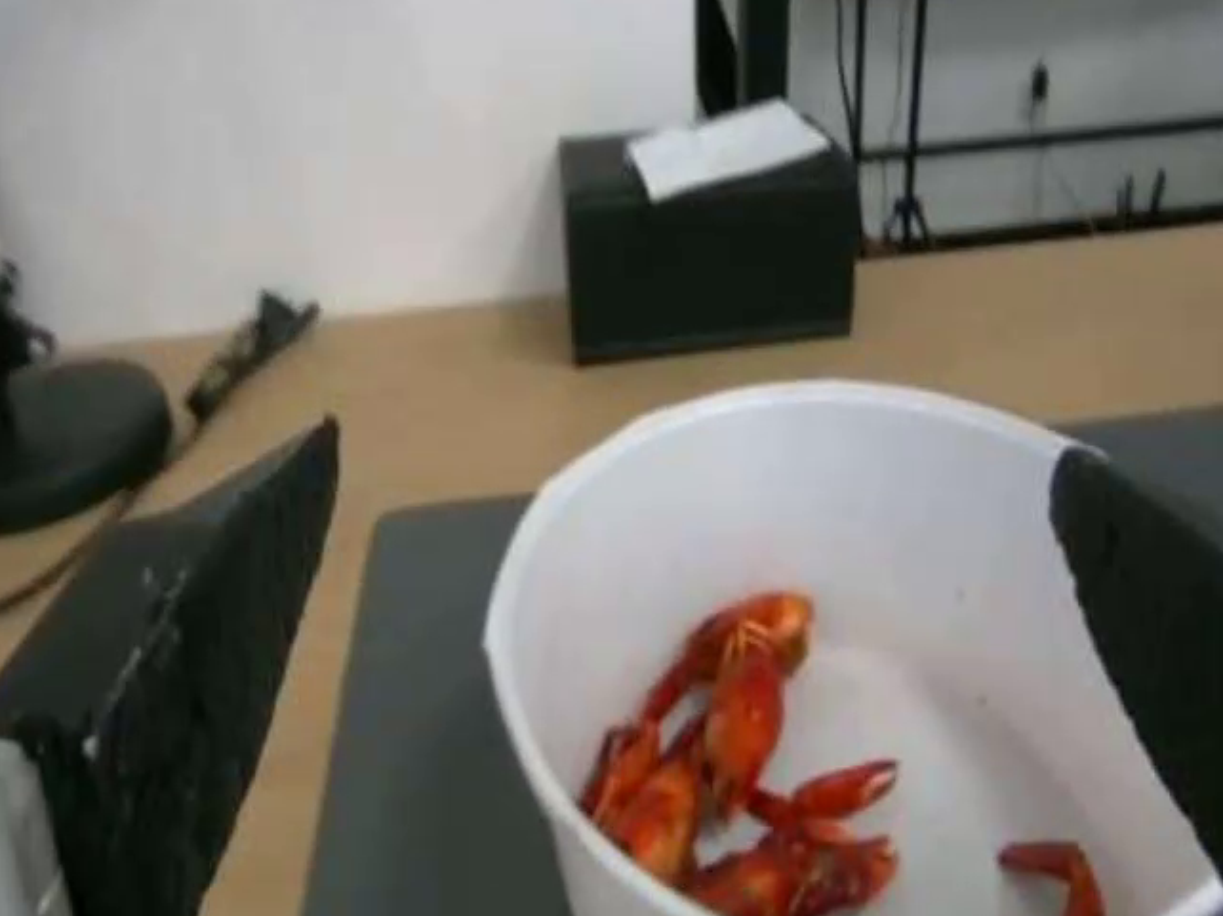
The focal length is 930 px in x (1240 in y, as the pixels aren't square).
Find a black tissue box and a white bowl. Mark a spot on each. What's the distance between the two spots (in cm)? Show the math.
Black tissue box: at (745, 259), depth ≈ 61.6 cm
White bowl: at (890, 501), depth ≈ 37.1 cm
Gap across the image ≈ 11.9 cm
Depth gap = 61.6 − 37.1 = 24.5 cm
Distance = √(gap across the image² + depth gap²) = √(11.9² + 24.5²) = 27.2 cm
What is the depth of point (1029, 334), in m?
0.64
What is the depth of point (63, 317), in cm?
71.5
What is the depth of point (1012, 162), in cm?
313.1
